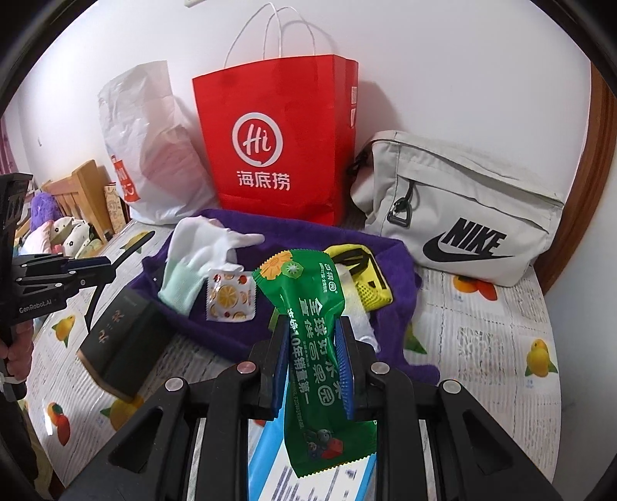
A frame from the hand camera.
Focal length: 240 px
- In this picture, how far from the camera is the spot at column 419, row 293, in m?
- Approximately 0.298 m
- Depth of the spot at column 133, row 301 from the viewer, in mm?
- Approximately 215 mm
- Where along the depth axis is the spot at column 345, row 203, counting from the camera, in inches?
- Approximately 15.1 in
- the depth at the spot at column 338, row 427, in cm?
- Approximately 8.7 cm
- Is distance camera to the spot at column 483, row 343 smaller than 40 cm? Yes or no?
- Yes
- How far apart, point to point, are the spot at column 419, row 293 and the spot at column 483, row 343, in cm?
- Approximately 11.7 cm
